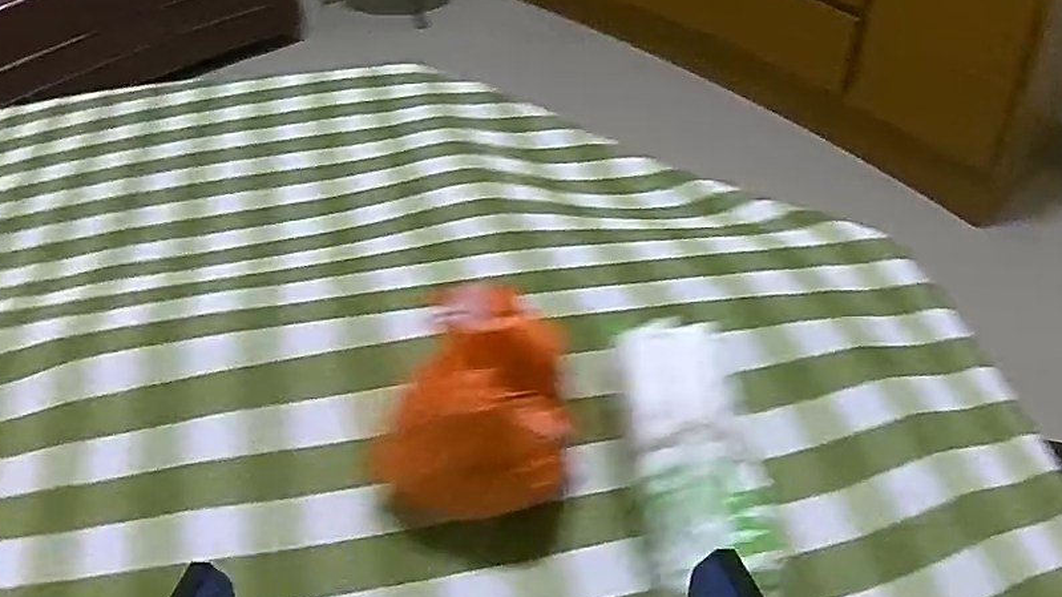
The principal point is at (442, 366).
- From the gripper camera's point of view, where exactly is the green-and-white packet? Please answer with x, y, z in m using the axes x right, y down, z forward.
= [0.050, 0.021, 0.170]
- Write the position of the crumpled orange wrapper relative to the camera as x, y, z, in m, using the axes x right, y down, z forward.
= [0.004, 0.012, 0.165]
